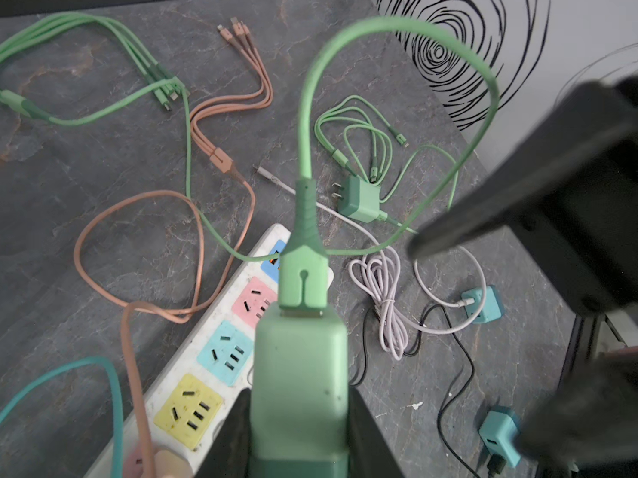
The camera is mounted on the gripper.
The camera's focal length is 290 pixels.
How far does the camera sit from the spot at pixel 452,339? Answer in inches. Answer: About 15.3 inches from the camera.
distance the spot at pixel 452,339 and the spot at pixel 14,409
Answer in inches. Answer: Somewhere around 16.8 inches.
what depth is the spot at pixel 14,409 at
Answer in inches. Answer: That's 6.8 inches.
